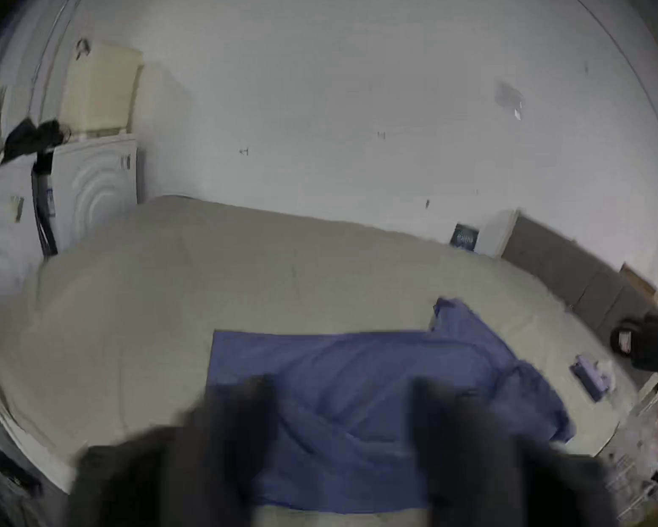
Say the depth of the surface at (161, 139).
Depth: 100.8 cm.
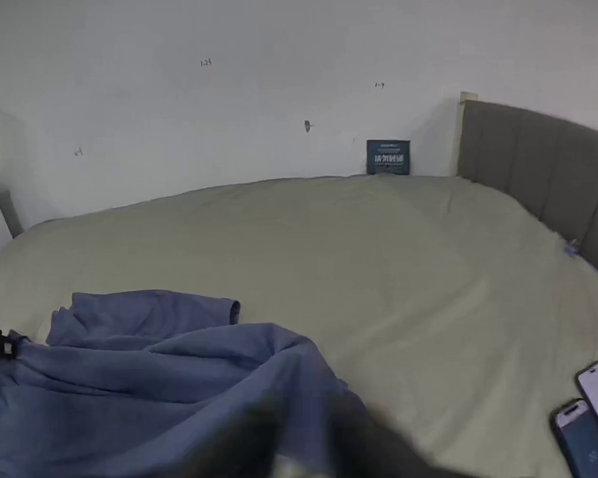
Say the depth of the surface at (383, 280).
Depth: 41.2 cm.
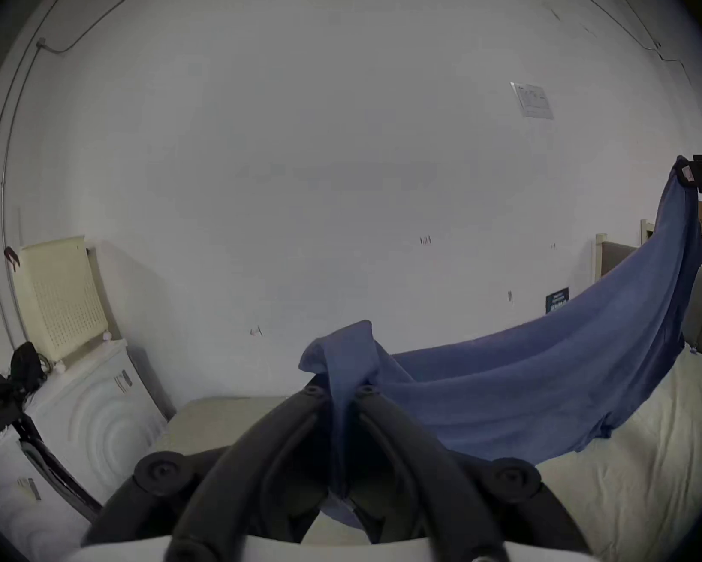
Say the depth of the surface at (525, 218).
Depth: 76.6 cm.
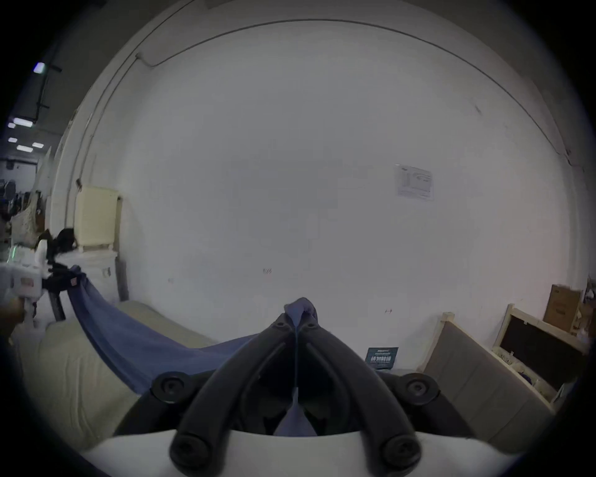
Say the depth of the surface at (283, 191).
Depth: 79.6 cm.
